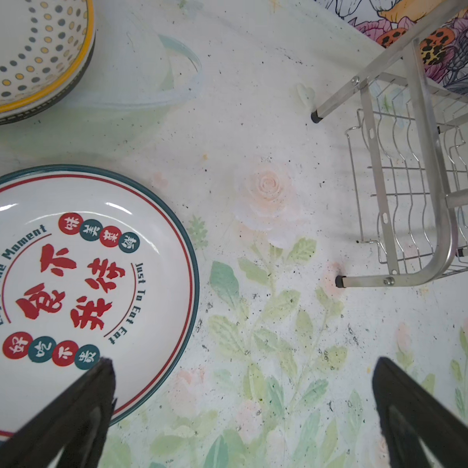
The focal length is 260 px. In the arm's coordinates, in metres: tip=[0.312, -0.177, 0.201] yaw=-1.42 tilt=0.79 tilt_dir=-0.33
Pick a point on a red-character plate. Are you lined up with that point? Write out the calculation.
Red-character plate: at (43, 291)
Where the gripper would land if it went straight down: (164, 322)
Error right in the image ≈ -0.096 m
Error up in the image ≈ 0.027 m
Image right, in the arm's axes = (cos(yaw), sin(yaw)) = (cos(-1.42), sin(-1.42)) = (0.150, -0.989)
Image up, in the arm's axes = (-sin(yaw), cos(yaw)) = (0.989, 0.150)
Move = error right × image right + error up × image up = -0.096 × (0.150, -0.989) + 0.027 × (0.989, 0.150) = (0.012, 0.099) m
Goal = tip + move = (0.312, -0.177) + (0.012, 0.099) = (0.324, -0.078) m
Distance to move = √(0.012² + 0.099²) = 0.100 m
Lined up (within 0.02 m)? 0.100 ≥ 0.02, so no
